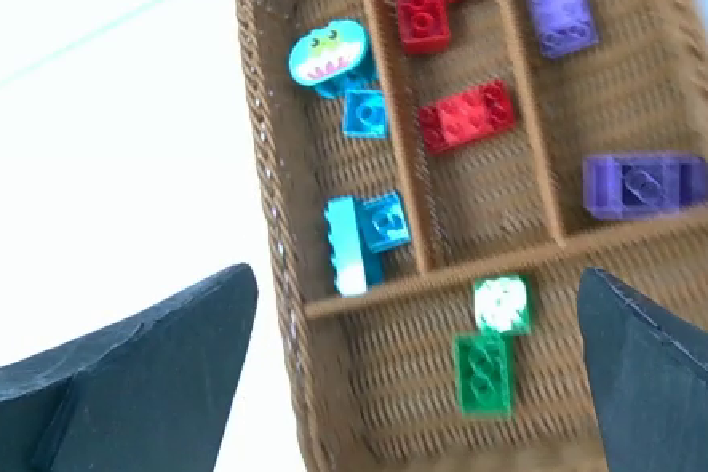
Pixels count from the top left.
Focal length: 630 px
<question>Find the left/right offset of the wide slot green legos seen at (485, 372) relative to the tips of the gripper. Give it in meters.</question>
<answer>0.035 meters right</answer>
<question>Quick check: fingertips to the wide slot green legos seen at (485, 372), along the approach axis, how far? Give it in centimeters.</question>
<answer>8.9 centimeters</answer>
